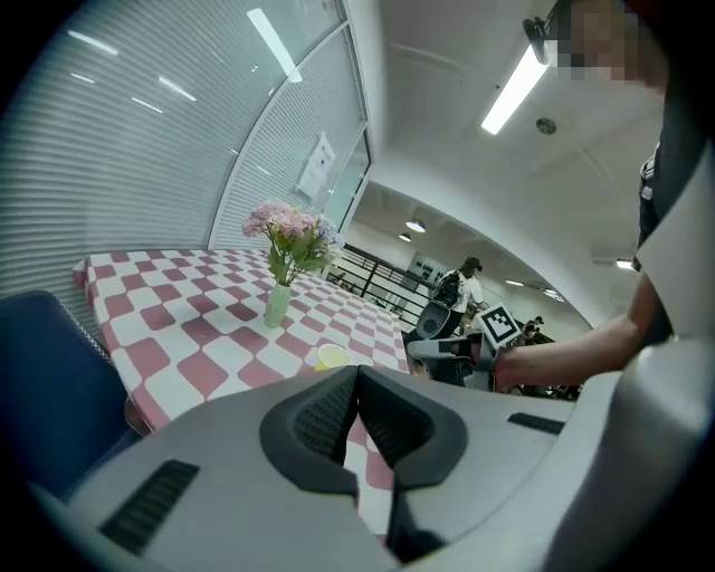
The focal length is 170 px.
Question: Between the bowl at (333, 355) and pixel (439, 349), how far is it? [cm]
Answer: 21.2 cm.

Question: Pixel (496, 235) and the bowl at (333, 355): which of them is farther from the lens?
Answer: Pixel (496, 235).

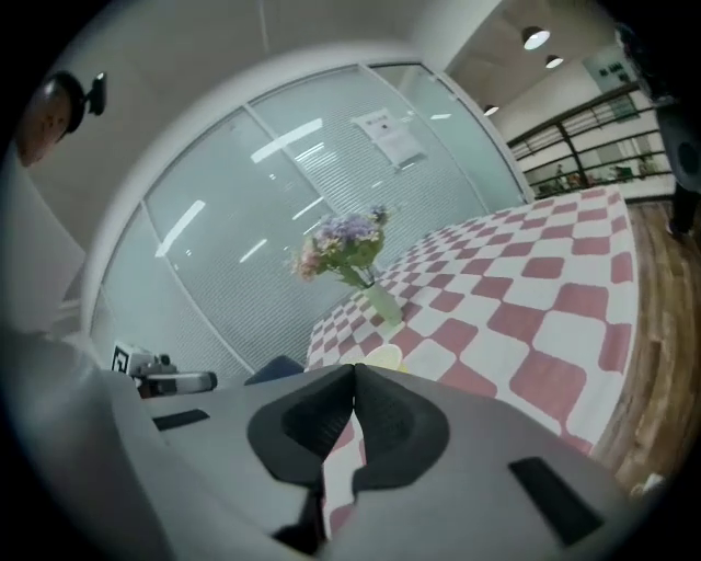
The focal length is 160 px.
Question: Between pixel (223, 324) and the bowl at (385, 355), how far is it? [cm]
Answer: 116.2 cm.

Question: Pixel (374, 255) and the bowl at (385, 355): which of them is farther from the lens?
Answer: Pixel (374, 255).

